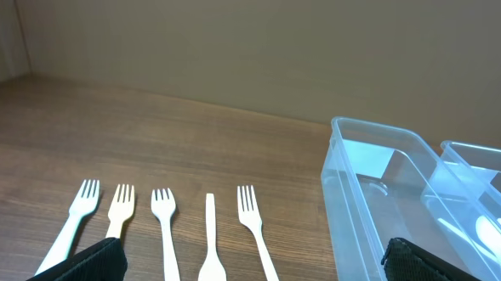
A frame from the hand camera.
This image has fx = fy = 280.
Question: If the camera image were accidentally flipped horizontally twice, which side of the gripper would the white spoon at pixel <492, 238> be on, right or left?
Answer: right

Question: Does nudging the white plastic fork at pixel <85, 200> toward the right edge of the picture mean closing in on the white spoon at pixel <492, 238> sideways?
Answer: yes

